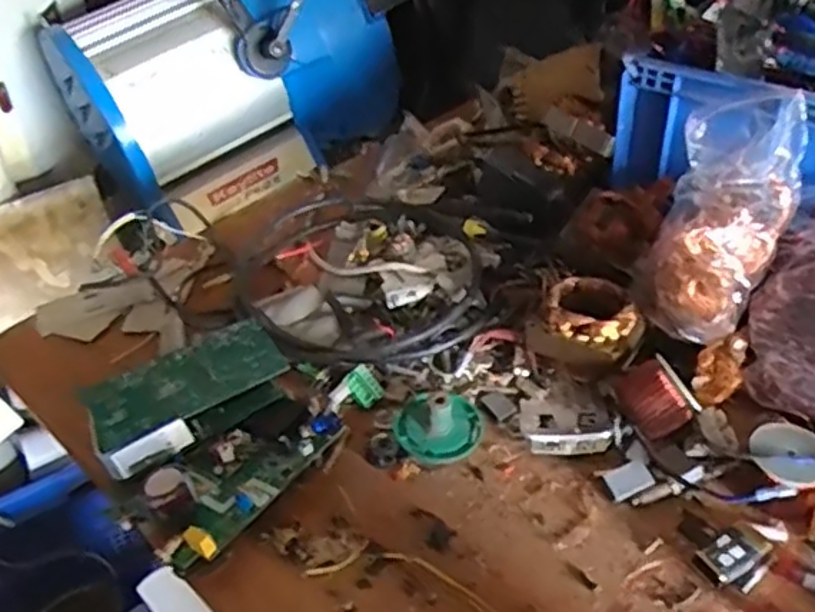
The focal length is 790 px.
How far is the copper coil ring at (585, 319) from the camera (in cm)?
65.0
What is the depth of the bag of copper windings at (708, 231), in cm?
64.1
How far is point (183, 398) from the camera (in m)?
0.609
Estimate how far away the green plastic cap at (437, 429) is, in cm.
60.5
